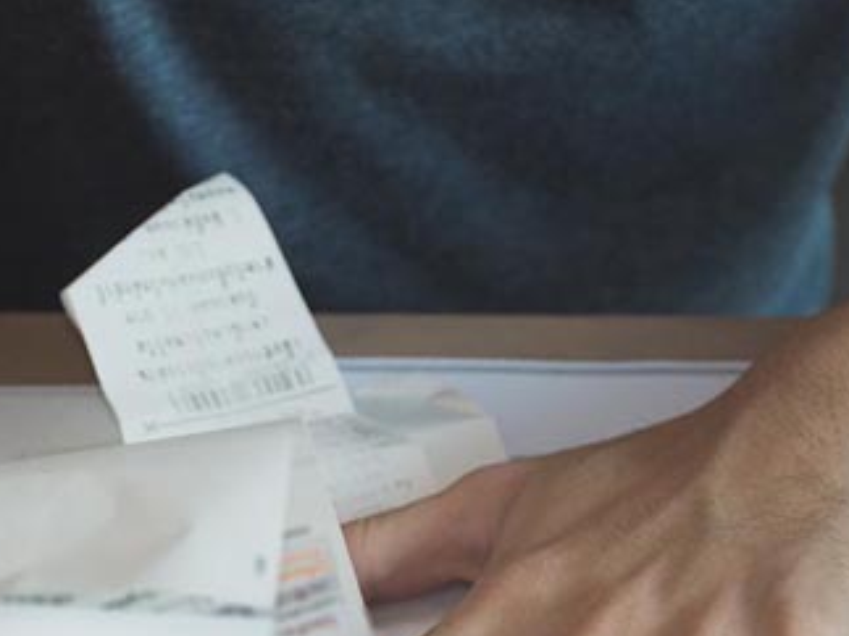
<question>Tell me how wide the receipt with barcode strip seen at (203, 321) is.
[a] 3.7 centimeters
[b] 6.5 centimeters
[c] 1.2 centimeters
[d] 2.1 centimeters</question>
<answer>[b]</answer>
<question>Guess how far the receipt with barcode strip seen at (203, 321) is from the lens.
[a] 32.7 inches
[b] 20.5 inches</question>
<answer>[a]</answer>
